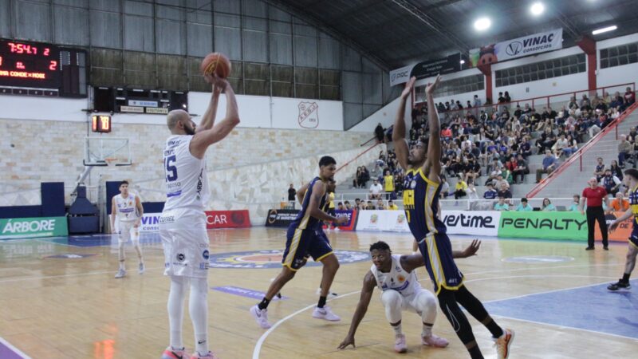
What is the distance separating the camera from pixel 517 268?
12906 mm

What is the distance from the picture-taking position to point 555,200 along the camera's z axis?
20.8m

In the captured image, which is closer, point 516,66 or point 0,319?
point 0,319

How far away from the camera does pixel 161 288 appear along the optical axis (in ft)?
37.1

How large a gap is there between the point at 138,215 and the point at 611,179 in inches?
617

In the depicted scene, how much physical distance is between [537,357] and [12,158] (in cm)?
2921

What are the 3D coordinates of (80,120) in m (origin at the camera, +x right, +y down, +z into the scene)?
(-12.04, -3.00, 31.34)

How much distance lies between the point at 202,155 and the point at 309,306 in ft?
13.5

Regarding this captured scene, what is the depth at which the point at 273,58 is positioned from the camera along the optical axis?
124 ft

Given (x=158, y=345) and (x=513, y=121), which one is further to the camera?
(x=513, y=121)

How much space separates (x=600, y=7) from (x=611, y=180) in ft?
36.8

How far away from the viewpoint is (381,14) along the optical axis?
35594 mm

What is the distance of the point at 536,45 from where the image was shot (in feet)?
103

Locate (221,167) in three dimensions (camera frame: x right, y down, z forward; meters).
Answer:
(-5.54, -0.70, 35.25)

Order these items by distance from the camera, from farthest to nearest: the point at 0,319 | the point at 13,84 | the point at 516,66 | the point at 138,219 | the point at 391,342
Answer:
the point at 516,66, the point at 13,84, the point at 138,219, the point at 0,319, the point at 391,342

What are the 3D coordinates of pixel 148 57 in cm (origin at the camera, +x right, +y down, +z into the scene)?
(-930, -668, 3394)

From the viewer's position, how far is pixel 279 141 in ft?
123

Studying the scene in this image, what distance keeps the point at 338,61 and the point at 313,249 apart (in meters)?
33.0

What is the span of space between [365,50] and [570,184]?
2016 cm

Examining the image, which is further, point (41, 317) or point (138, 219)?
point (138, 219)

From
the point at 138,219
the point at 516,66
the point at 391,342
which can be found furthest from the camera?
the point at 516,66

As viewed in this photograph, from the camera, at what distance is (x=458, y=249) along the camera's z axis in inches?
665

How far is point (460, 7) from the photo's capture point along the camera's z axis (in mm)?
32094
